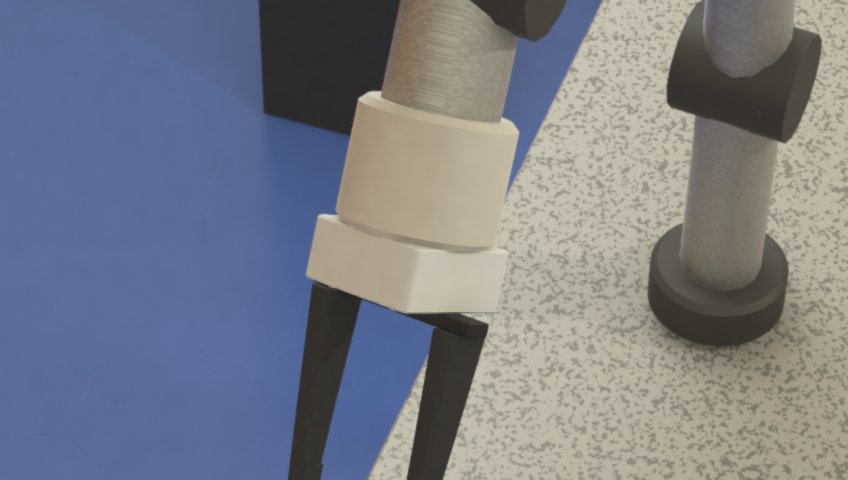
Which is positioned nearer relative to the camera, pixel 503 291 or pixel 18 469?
pixel 503 291

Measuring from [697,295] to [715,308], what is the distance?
0.014 meters

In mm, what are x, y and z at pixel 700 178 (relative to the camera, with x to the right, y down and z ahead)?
(164, -36, 1592)

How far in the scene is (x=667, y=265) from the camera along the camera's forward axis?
1660mm

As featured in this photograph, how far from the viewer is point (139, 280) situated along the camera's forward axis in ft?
9.191

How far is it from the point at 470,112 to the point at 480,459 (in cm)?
56.2

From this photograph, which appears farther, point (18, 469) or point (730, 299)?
point (18, 469)

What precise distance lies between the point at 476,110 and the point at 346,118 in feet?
6.154

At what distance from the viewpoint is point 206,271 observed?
281.2 cm

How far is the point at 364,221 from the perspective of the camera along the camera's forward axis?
1067mm

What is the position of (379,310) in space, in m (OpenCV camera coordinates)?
(-0.046, 0.073, 2.775)

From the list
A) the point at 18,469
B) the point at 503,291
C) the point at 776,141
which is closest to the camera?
the point at 776,141

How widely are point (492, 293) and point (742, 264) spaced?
1.843 feet

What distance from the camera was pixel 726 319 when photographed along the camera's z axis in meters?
1.638

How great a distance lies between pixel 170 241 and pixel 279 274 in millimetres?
126

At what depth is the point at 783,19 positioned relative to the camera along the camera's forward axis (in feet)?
4.893

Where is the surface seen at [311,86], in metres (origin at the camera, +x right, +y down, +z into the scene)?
(-0.122, -0.167, 2.921)

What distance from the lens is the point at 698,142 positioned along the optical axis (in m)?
1.578

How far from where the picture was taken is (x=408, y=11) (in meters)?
1.066

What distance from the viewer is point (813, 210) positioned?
5.725ft

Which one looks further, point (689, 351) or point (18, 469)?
point (18, 469)

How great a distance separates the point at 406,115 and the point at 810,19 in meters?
0.874

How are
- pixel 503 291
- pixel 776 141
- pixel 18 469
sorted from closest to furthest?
pixel 776 141 → pixel 503 291 → pixel 18 469
